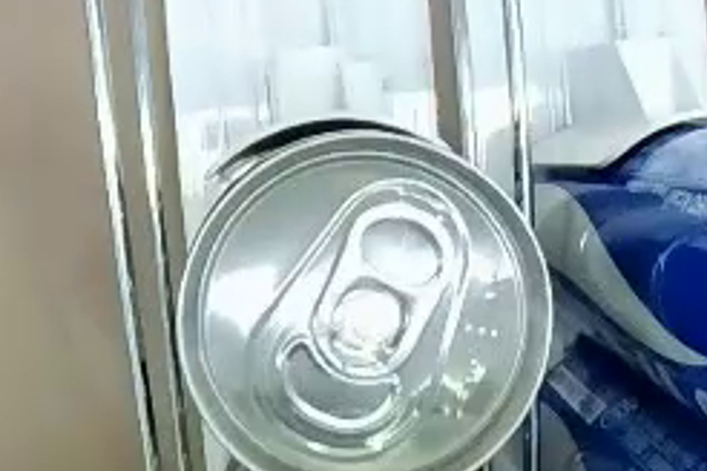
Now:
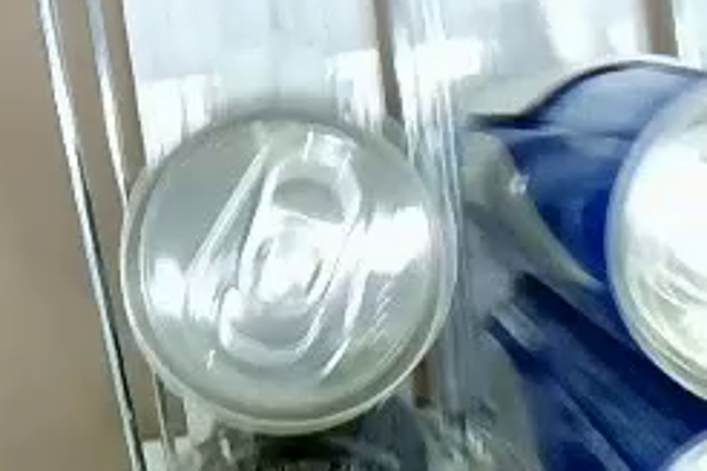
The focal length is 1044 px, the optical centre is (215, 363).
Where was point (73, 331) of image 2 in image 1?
[87, 373]
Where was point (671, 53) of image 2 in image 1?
out of view
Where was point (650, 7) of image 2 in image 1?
out of view
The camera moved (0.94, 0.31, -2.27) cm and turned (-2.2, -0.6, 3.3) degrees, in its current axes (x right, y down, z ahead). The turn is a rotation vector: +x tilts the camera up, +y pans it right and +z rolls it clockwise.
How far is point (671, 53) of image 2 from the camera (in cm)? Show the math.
In image 1: out of view, so can't triangulate
Depth by eye ≈ 25.8 cm
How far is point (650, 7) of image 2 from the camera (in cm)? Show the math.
In image 1: out of view, so can't triangulate
Depth by eye ≈ 25.5 cm
